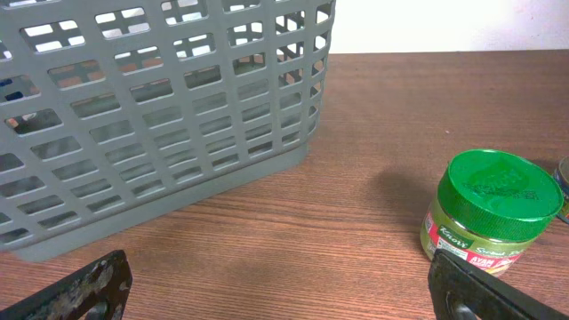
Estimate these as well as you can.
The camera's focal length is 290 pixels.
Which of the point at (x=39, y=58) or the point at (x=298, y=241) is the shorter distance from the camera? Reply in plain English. Of the point at (x=39, y=58) and the point at (x=298, y=241), the shallower in depth is the point at (x=39, y=58).
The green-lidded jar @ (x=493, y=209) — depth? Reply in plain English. The estimated depth of the green-lidded jar @ (x=493, y=209) from the camera is 0.178m.
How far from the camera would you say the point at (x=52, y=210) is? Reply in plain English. From the lens, the point at (x=52, y=210) is about 0.233m away.
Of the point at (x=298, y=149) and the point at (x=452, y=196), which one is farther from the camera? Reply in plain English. Given the point at (x=452, y=196) and the point at (x=298, y=149), the farther one from the lens is the point at (x=298, y=149).
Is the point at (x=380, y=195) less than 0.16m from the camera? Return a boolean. False
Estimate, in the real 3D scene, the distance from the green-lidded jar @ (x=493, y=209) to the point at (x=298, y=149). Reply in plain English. The green-lidded jar @ (x=493, y=209) and the point at (x=298, y=149) sit about 0.188m from each other.
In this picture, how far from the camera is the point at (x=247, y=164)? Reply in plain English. The point at (x=247, y=164) lies at roughly 0.298m from the camera.
